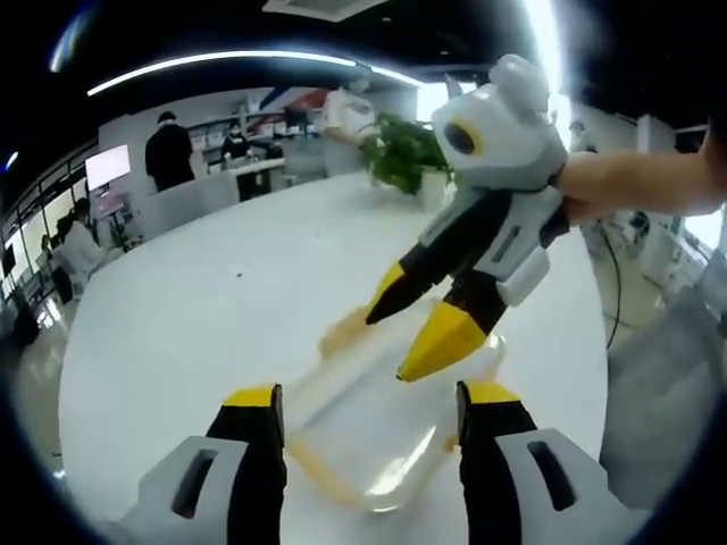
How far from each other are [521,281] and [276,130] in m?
5.290

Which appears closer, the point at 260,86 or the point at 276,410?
the point at 276,410

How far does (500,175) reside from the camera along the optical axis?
122 mm

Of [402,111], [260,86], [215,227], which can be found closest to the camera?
[215,227]

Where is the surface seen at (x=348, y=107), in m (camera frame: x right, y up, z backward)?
(-0.140, 1.050, -1.262)

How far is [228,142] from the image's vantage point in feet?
9.687

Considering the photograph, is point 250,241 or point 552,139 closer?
point 552,139

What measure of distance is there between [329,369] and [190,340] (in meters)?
0.208

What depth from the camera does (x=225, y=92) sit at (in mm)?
2956

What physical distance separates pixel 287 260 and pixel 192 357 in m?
0.254

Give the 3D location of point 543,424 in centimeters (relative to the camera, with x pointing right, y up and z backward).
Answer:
(16.9, -14.8, -15.2)

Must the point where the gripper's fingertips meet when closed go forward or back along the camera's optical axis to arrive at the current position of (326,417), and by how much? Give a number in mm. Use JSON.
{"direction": "forward", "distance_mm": 63}

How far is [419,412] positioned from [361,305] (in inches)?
6.53

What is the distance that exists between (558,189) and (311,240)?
1.539 feet

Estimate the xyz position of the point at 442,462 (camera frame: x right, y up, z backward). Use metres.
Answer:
(0.059, -0.156, -0.144)

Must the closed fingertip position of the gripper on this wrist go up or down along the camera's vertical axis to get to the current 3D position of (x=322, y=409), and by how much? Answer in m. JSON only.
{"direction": "down", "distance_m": 0.077}

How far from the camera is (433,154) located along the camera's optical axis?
609 millimetres

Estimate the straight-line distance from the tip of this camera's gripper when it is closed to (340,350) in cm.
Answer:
14.1

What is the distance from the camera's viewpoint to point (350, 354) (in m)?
0.252

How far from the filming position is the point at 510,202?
0.419 feet

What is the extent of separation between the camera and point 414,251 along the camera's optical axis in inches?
6.88

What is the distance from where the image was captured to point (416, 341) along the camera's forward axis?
12.2 cm

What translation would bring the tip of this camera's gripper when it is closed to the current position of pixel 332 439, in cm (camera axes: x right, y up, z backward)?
(-3.0, -9.3, -4.3)

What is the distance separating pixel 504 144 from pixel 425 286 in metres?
0.111

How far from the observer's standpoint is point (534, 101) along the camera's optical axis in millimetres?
89

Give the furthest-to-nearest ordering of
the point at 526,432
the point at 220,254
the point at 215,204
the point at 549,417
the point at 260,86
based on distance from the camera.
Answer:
the point at 260,86 > the point at 215,204 > the point at 220,254 > the point at 549,417 > the point at 526,432

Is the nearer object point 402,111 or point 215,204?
point 215,204
